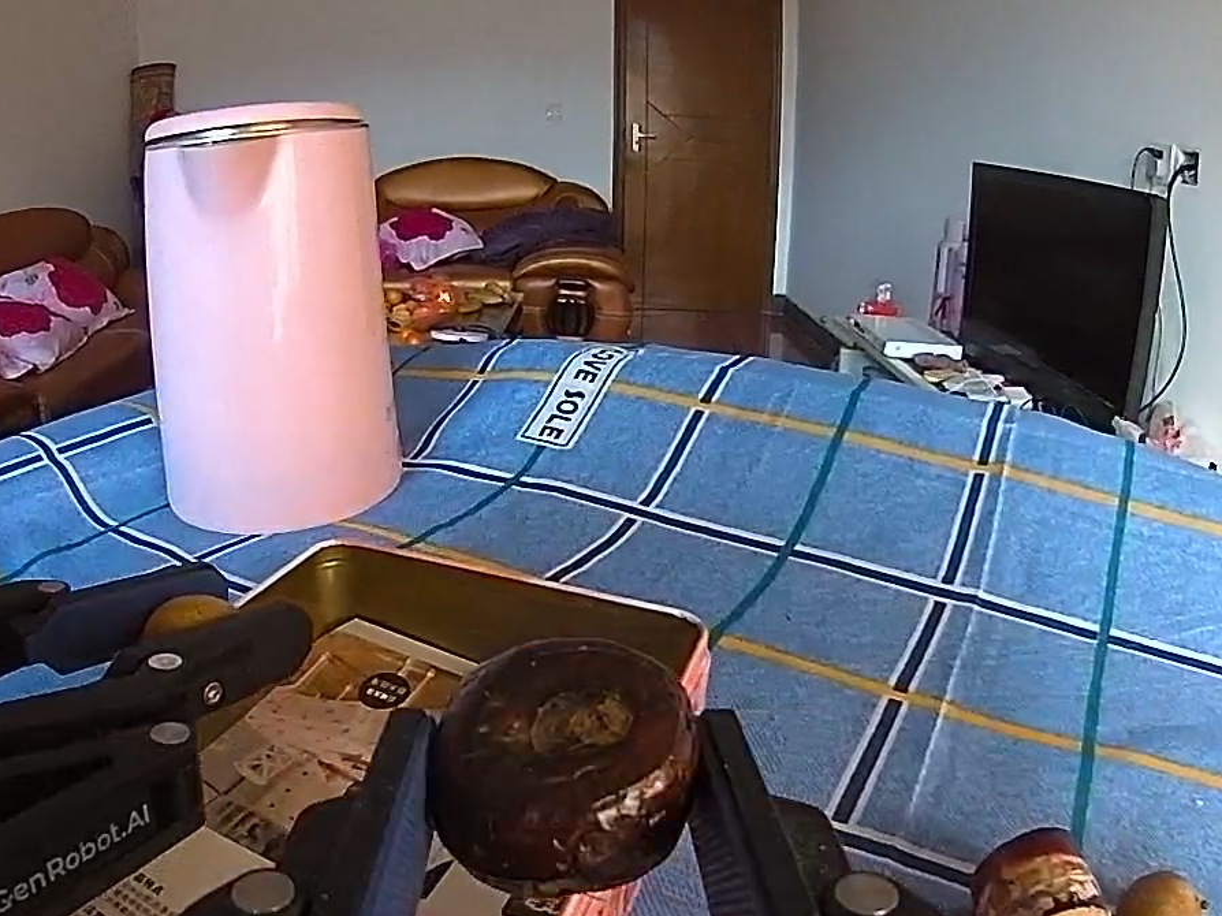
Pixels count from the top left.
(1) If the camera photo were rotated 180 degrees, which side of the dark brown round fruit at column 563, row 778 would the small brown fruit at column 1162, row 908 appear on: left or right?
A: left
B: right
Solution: A: left
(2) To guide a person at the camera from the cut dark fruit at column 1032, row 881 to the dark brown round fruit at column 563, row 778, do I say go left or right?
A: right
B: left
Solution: B: left
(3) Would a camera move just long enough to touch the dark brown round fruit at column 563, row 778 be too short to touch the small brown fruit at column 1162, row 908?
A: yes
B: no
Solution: A: yes
